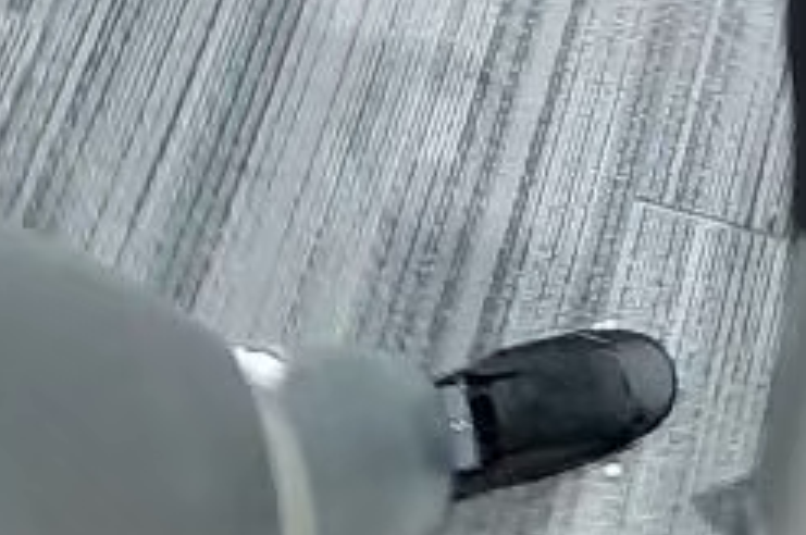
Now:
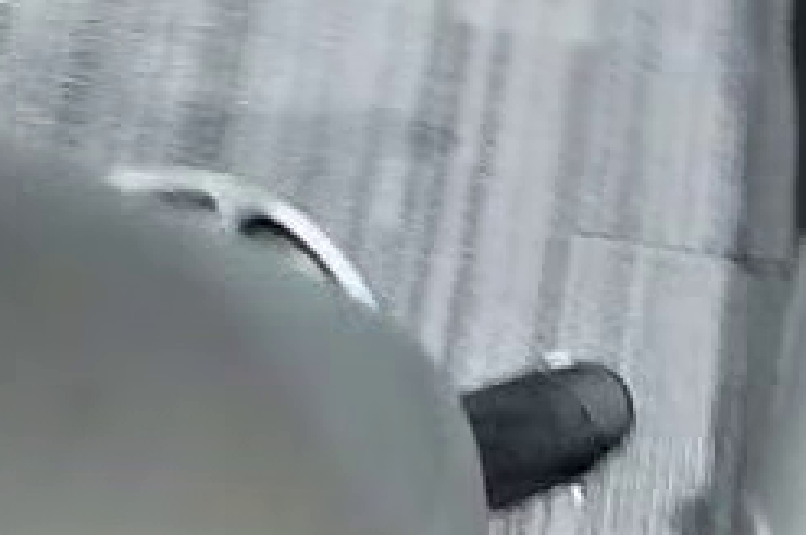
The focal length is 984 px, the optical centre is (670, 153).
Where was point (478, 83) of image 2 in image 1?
[540, 31]
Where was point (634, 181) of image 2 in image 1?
[695, 148]
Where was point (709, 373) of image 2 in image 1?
[757, 356]
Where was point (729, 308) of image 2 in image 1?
[775, 284]
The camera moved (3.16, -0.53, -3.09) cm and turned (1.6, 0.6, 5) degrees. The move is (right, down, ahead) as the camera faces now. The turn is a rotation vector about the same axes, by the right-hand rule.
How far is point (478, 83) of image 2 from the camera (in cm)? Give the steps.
In image 1: (540, 31)
Lens distortion: small
Without the rotation = (540, 31) rotated by (-1.6, -0.6, -5) degrees = (521, 71)
Disparity in x = 521 − 478 = 43 px
Pixels from centre = 521 − 670 = -149 px
Depth = (focal length × move right − pixels from centre × move ahead) ÷ disparity = (984 × 3.16 − (-149) × (-3.09)) ÷ 43 = (3109.44 − 460.41) ÷ 43 = 2649.03 ÷ 43 = 61.6 cm
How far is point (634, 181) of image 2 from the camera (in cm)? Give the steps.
In image 1: (695, 148)
Lens distortion: small
Without the rotation = (695, 148) rotated by (-1.6, -0.6, -5) degrees = (685, 174)
Disparity in x = 685 − 634 = 51 px
Pixels from centre = 685 − 670 = 15 px
Depth = (focal length × move right − pixels from centre × move ahead) ÷ disparity = (984 × 3.16 − 15 × (-3.09)) ÷ 51 = (3109.44 − (-46.35)) ÷ 51 = 3155.79 ÷ 51 = 61.9 cm
